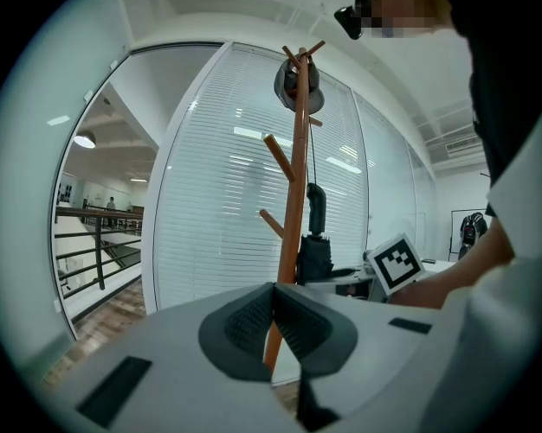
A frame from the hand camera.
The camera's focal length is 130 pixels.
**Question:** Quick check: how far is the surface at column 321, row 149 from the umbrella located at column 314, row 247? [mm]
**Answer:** 601mm

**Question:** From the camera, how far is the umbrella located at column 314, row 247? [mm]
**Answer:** 236mm

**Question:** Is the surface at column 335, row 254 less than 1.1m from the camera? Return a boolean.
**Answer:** true

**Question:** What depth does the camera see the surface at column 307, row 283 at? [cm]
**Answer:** 22.3cm

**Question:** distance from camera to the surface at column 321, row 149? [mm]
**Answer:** 626mm

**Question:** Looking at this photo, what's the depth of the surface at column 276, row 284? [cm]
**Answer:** 10.1cm

